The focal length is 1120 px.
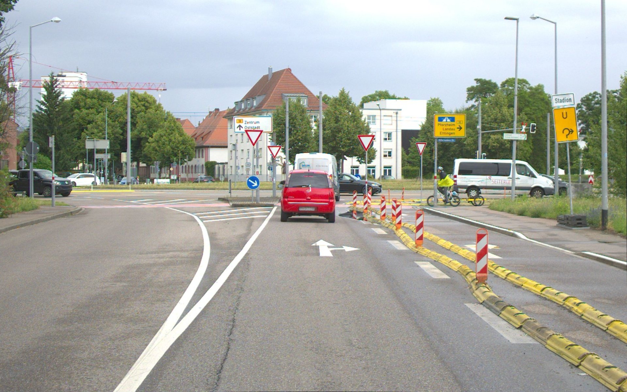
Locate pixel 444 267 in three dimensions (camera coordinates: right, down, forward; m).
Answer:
(2.15, 1.20, 18.04)

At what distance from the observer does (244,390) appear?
7.82 metres

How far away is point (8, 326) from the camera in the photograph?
11.2 meters

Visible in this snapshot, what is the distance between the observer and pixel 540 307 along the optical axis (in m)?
12.8

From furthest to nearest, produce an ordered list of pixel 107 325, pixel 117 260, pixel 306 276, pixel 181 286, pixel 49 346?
pixel 117 260 > pixel 306 276 > pixel 181 286 > pixel 107 325 > pixel 49 346

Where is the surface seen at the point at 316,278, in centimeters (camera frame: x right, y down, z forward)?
(7, 121, 1576)

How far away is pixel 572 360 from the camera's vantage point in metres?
9.07

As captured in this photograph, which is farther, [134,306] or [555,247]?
[555,247]

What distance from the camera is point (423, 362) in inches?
352

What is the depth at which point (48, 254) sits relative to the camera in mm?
21173

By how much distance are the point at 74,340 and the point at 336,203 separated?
937 inches

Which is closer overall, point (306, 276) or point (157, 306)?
point (157, 306)

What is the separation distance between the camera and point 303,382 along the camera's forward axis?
321 inches

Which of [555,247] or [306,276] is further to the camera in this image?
[555,247]

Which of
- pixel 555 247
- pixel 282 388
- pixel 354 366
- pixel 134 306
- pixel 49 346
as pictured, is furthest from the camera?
pixel 555 247

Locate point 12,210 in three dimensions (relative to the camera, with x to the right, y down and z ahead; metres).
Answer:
(-9.82, 0.61, 36.75)

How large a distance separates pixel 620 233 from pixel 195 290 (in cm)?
1545

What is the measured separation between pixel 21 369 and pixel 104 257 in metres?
11.7

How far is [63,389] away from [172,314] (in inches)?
160

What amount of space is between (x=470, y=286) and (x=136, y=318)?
5103mm

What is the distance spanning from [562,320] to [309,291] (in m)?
3.62

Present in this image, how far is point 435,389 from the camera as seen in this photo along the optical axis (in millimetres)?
7904

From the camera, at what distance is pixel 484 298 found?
13333 mm
